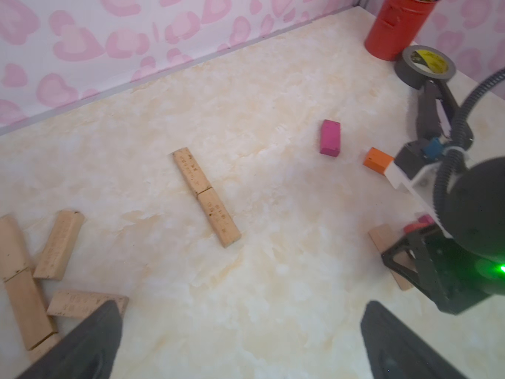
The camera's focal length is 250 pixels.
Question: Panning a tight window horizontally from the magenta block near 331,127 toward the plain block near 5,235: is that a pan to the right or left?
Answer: left

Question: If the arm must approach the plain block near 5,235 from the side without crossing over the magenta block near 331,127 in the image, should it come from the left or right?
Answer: left

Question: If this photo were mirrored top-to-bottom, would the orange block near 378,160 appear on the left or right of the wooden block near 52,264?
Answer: right

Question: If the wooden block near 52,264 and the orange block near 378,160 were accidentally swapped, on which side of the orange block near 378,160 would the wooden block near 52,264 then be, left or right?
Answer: right

